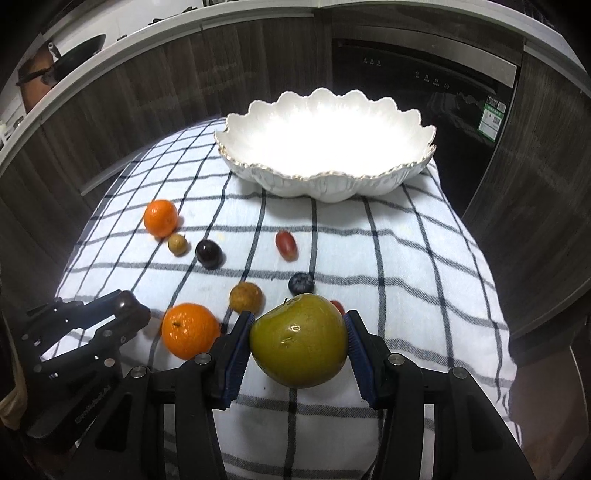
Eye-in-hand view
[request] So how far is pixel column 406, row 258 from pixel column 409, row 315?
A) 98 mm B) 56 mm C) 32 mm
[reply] B) 56 mm
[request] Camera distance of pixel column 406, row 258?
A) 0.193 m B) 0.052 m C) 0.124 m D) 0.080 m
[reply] A) 0.193 m
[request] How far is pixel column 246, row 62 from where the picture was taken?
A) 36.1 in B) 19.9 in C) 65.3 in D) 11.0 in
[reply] B) 19.9 in
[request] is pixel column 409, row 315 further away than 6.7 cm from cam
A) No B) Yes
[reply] B) Yes
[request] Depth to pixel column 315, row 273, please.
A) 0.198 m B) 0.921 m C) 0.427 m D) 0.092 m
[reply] A) 0.198 m
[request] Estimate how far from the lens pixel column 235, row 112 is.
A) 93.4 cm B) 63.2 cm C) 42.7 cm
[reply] B) 63.2 cm
